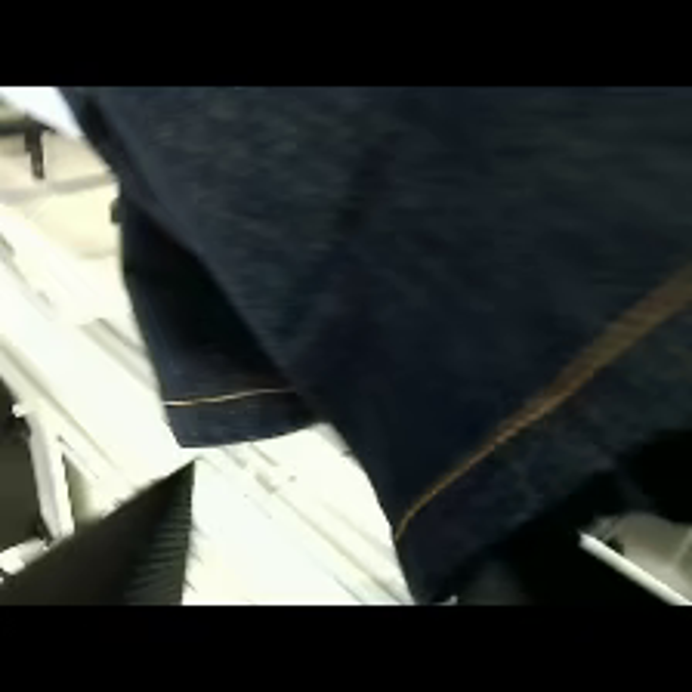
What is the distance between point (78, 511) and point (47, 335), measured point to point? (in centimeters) 13.1 cm
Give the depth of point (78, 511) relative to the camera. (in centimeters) 48.6 cm
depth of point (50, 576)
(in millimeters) 107 mm
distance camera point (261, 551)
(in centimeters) 31.9 cm
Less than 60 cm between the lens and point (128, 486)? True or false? true
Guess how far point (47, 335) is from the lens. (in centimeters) 42.6 cm
